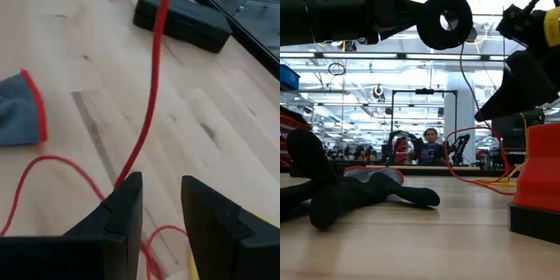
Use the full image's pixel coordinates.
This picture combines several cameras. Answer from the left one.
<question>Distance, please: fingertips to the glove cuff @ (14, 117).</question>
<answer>152 mm</answer>
